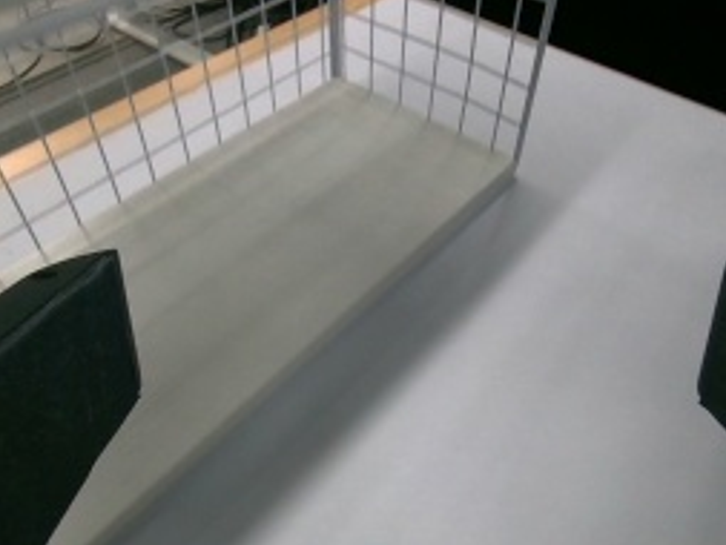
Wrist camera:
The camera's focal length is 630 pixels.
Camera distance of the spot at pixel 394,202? Around 366 mm
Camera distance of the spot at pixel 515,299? Around 337 mm
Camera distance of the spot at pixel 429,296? Around 337 mm
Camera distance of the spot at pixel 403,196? Around 370 mm
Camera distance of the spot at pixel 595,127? Around 451 mm
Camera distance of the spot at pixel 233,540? Around 246 mm
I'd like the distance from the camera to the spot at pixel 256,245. Around 340 mm
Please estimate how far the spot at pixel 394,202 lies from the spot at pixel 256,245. Around 84 mm
